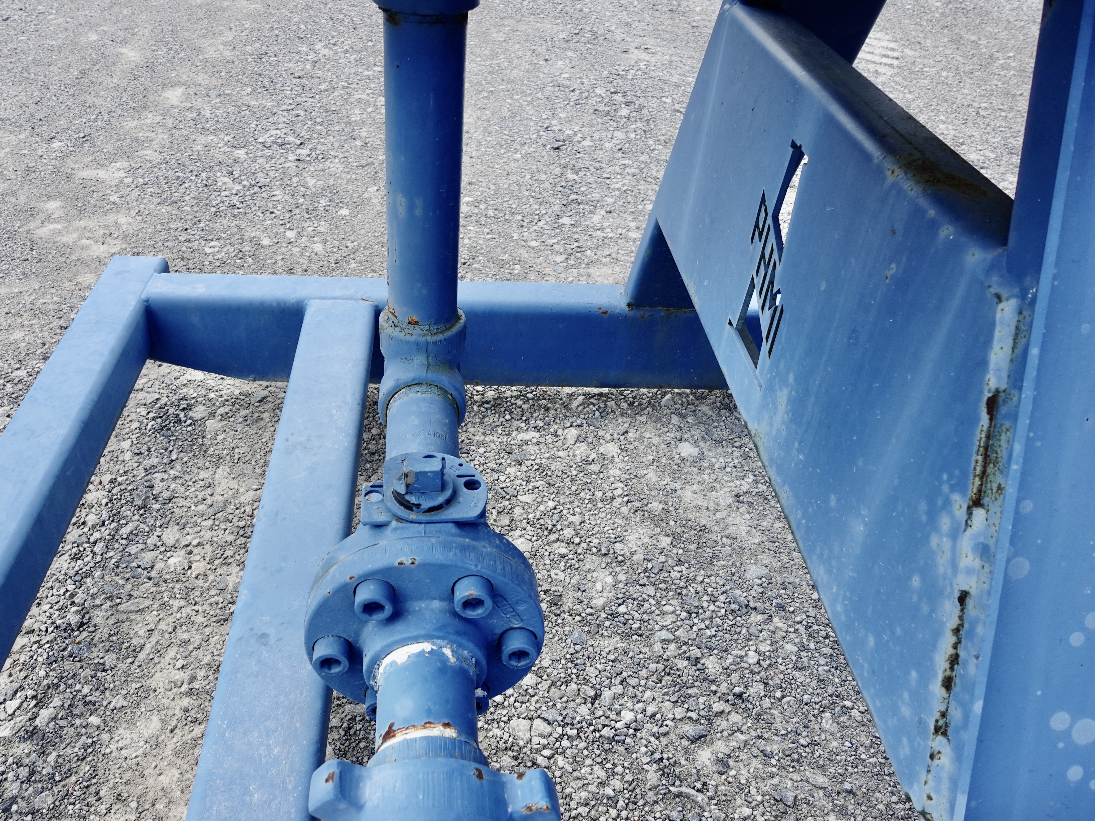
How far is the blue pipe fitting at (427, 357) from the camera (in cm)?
75.3
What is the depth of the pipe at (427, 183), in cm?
66.4
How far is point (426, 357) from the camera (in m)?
0.715
